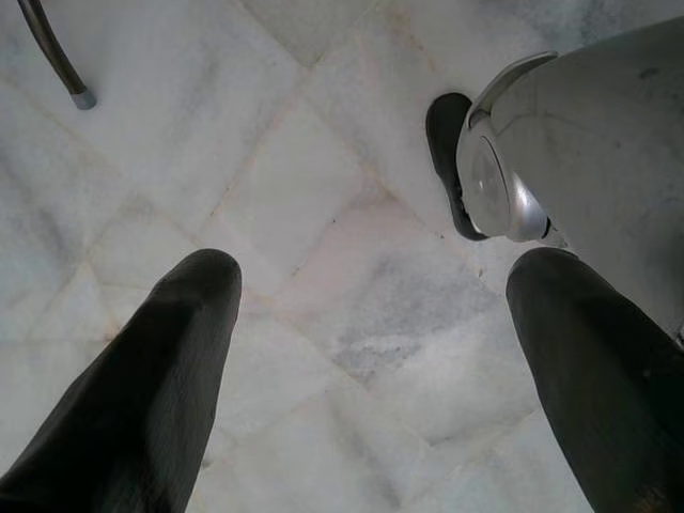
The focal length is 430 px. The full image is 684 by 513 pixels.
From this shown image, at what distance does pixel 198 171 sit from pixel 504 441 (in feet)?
1.996

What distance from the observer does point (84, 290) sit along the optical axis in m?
0.650

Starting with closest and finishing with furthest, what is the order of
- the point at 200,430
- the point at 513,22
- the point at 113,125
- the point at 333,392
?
1. the point at 200,430
2. the point at 513,22
3. the point at 113,125
4. the point at 333,392

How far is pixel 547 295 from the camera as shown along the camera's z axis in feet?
0.277

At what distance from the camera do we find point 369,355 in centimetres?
63.7

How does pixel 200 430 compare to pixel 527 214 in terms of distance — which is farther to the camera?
pixel 527 214

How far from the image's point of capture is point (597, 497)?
7.1cm

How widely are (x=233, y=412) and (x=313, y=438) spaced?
136mm

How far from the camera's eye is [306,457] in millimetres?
692

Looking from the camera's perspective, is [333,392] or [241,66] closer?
[241,66]

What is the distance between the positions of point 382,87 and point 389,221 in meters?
0.174

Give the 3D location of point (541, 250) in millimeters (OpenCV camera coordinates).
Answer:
(45, -2, 96)

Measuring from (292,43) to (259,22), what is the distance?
47 mm

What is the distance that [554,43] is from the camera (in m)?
0.508

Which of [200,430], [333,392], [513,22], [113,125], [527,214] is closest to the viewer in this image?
[200,430]

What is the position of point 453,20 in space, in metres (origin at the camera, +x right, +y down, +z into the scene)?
(0.133, -0.287, 0.508)

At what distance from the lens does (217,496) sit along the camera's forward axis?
0.728m

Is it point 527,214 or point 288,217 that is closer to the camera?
point 527,214

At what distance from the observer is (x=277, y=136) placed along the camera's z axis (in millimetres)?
562

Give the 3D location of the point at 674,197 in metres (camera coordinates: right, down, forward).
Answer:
(0.075, -0.014, 0.095)

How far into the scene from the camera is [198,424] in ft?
0.243

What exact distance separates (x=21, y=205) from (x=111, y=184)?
0.500ft

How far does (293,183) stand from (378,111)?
0.480ft
